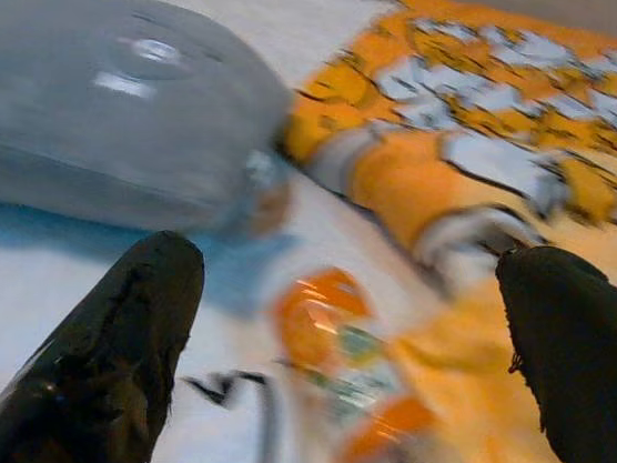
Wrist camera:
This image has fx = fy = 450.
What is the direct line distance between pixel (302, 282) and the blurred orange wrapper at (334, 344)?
About 3.9 centimeters
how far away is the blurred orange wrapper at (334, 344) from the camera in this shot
About 22.6 centimeters
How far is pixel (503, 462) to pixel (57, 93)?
About 29.3 centimeters
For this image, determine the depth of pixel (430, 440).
About 21.6 centimeters
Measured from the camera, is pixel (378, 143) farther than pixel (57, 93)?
Yes
